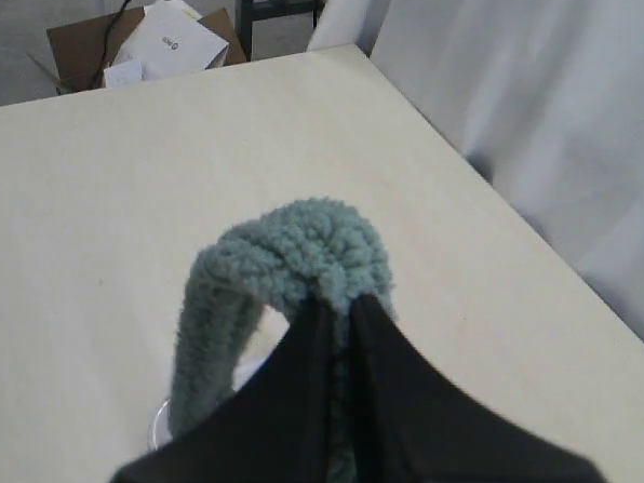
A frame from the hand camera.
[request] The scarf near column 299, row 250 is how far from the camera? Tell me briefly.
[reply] Estimated at 0.126 m.
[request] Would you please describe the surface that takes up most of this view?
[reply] It is a smooth, pale cream tabletop with a curved edge.
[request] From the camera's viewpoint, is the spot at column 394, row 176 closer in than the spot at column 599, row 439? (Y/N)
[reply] N
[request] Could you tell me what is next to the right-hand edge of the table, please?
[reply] A pale grey curtain-like sheet
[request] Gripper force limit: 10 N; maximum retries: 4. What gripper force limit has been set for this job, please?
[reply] 10 N
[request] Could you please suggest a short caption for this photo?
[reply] Fuzzy fabric held above a pale table
